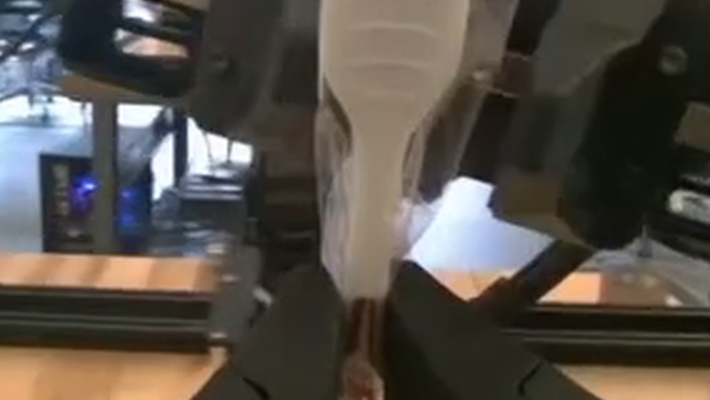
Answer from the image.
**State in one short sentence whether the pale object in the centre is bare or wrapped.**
It is wrapped in clear plastic.

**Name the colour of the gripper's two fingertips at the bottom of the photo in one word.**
Black

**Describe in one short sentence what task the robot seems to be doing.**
The robot seems to be handling a pale, long-necked item with its gripper.

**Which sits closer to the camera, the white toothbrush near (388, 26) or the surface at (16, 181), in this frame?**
white toothbrush near (388, 26)

